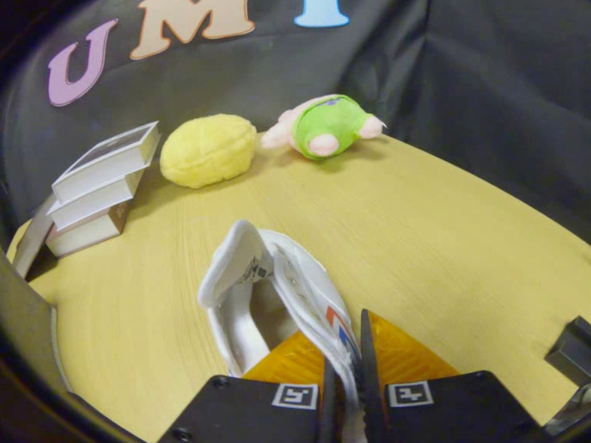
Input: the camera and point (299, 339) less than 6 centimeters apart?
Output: No.
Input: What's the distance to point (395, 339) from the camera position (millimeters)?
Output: 105 millimeters.
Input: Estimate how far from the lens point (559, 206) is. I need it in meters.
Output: 0.454 meters.
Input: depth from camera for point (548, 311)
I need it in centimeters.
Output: 11.4 centimeters.
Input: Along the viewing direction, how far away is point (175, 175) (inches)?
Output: 14.0 inches.
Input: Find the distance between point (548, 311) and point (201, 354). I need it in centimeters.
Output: 29.0 centimeters.
